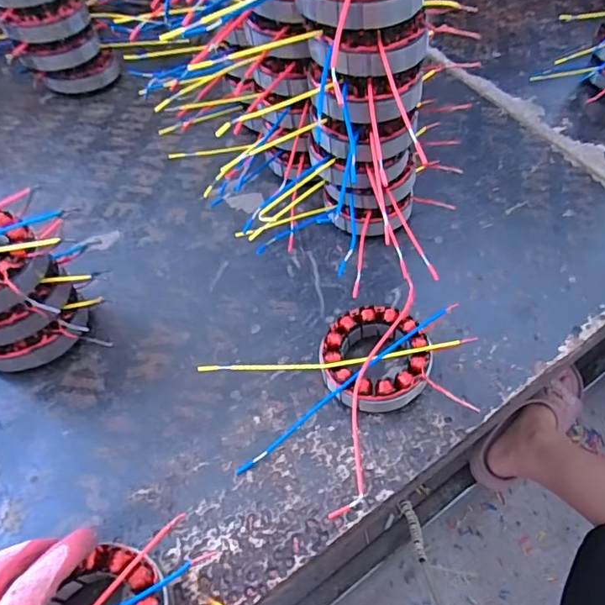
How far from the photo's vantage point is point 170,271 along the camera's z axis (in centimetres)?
50.8

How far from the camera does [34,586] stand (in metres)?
0.291

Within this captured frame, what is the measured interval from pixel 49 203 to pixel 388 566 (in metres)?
0.702

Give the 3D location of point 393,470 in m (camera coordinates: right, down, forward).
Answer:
(0.069, 0.126, 0.368)

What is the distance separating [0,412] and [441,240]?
397 mm

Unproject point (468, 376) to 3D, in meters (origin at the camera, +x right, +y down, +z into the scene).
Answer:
(0.140, 0.062, 0.409)

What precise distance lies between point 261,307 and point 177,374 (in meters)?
0.091

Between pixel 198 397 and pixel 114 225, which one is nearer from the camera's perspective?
pixel 198 397

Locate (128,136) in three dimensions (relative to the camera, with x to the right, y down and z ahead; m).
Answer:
(-0.184, -0.183, 0.642)

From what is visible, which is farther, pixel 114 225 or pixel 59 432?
pixel 114 225

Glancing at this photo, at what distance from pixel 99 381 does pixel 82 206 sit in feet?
0.700

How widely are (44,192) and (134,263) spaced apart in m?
0.145

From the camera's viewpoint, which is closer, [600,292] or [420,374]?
[420,374]

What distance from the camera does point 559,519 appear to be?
2.687 ft

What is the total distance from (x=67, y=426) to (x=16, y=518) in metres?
0.068

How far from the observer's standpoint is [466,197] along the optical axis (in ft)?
1.754

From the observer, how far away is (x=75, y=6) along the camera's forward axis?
2.066ft

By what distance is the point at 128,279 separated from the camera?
50.3cm

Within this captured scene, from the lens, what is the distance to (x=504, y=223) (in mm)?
508

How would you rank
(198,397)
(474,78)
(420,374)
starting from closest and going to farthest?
(420,374), (198,397), (474,78)

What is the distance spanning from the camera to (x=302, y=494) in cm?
36.6

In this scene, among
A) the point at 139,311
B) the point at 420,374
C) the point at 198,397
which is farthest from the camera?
the point at 139,311

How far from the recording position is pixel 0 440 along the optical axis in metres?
0.420
